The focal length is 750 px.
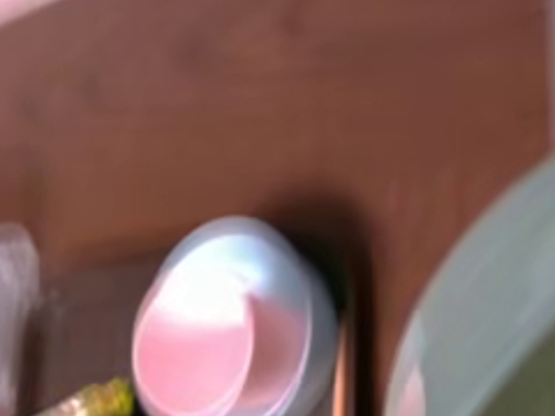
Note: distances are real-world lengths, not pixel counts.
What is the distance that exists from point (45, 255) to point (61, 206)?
0.040 m

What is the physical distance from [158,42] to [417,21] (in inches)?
8.89

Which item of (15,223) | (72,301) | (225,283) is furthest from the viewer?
(15,223)

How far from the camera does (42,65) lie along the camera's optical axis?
0.684m

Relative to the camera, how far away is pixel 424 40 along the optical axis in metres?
0.439

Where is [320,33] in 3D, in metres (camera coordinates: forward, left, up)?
(0.491, -0.029, 0.110)

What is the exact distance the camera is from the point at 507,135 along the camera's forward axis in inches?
15.37

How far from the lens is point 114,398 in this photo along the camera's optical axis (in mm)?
504

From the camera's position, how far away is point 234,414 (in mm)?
351

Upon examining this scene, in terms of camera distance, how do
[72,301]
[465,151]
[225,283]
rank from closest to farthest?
[225,283], [465,151], [72,301]

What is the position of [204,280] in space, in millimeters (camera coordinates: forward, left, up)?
(376, 35, -37)

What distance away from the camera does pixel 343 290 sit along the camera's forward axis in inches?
16.54

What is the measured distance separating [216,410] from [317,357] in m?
0.063

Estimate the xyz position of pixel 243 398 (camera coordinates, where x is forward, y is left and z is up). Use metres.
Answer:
(0.347, 0.015, -0.089)

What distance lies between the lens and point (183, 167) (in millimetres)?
540

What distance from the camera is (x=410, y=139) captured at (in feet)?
1.404

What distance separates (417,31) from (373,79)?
3.8 cm

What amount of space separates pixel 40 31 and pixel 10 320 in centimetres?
25.6

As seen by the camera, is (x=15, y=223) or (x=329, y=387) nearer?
(x=329, y=387)

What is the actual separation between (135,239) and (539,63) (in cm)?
30.6

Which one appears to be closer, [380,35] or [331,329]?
[331,329]

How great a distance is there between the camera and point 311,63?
49.0 cm

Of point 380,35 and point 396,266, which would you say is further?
point 380,35
